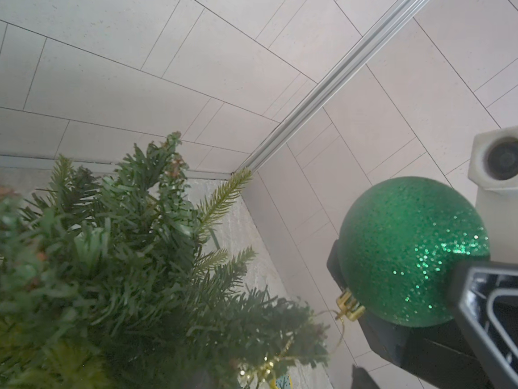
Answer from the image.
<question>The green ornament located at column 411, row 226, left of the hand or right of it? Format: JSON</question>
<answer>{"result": "right"}</answer>
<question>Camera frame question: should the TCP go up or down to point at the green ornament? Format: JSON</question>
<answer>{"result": "up"}</answer>
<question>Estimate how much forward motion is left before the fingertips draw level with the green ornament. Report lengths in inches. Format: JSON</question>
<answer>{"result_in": 1.1}</answer>
